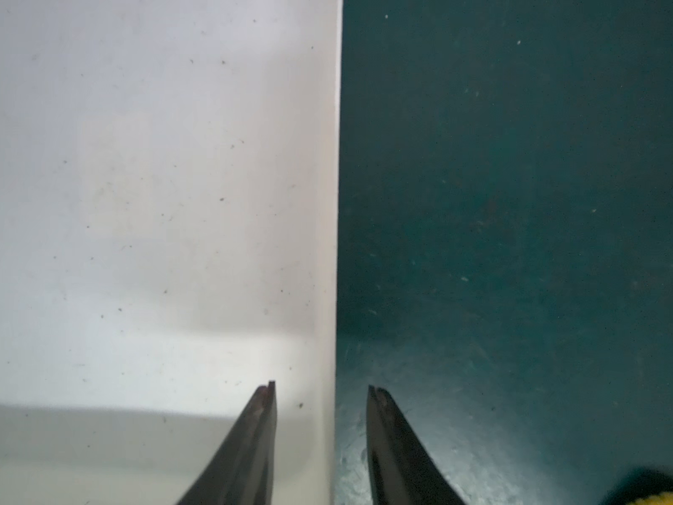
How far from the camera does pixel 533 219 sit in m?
0.12

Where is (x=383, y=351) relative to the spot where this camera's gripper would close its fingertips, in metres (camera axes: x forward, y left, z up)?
(0.024, -0.024, 0.010)

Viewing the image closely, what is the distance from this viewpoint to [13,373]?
0.12m

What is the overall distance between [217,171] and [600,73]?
0.16 m

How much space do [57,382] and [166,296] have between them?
0.07 m

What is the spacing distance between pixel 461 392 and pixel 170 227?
0.14 metres

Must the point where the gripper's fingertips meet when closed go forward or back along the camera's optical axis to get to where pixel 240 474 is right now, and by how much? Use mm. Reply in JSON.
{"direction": "back", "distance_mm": 35}

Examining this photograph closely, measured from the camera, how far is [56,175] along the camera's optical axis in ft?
0.39

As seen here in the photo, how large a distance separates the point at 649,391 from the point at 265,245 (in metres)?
0.16

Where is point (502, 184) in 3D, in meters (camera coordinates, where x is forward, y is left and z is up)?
(0.116, -0.066, 0.026)

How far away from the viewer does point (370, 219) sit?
11.8 cm

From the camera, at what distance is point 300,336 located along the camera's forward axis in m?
0.12

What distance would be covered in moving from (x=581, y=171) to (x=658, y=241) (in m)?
0.04

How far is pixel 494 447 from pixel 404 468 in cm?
8.2

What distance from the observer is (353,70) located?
0.12 meters

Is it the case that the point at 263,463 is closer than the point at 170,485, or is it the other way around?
the point at 263,463

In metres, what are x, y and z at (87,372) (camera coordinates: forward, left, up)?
(0.124, 0.113, -0.051)

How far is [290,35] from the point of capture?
0.11 m

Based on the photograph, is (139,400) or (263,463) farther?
(139,400)

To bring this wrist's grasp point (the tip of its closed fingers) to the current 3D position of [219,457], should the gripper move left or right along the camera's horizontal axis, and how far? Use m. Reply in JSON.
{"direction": "left", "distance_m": 0.023}

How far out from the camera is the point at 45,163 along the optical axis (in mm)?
120

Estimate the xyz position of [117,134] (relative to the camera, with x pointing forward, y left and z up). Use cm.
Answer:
(11.8, 9.6, 4.8)

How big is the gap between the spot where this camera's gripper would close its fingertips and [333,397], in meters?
0.03

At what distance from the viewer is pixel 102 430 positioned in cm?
12.5

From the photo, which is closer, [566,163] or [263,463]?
[263,463]
